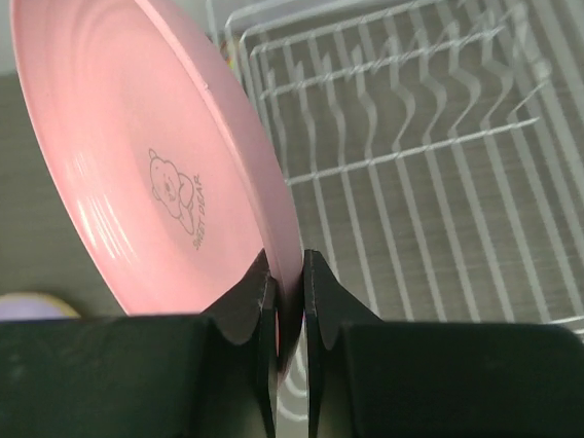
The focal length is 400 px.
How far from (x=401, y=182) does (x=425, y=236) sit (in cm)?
6.2

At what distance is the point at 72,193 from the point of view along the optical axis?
0.236 metres

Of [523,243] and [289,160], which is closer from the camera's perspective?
[523,243]

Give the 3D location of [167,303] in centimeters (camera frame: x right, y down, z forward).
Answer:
(-7.0, 4.8, 22.8)

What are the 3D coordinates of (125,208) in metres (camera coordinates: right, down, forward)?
(-0.093, -0.006, 0.227)

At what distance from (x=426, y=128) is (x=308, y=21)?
19.1 cm

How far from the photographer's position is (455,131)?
1.382 ft

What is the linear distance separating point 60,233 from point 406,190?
1.381 ft

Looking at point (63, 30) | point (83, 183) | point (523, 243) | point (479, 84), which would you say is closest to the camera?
point (63, 30)

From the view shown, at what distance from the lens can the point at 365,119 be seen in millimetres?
444

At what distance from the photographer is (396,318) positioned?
0.404m

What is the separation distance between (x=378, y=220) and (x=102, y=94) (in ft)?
0.987

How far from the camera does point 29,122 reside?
54.5 cm

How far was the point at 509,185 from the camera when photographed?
15.79 inches

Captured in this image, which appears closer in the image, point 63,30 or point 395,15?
point 63,30

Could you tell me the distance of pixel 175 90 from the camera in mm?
150

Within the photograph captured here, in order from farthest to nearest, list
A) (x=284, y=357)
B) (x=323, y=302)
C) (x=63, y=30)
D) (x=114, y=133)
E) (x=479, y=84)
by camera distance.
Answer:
(x=479, y=84) > (x=114, y=133) > (x=63, y=30) > (x=284, y=357) > (x=323, y=302)

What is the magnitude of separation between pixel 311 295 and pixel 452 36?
44.1 cm

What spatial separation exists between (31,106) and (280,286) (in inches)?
7.19

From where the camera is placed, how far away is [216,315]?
8.5cm

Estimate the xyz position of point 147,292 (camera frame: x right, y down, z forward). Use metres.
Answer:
(-0.083, 0.042, 0.235)

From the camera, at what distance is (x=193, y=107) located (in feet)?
0.477
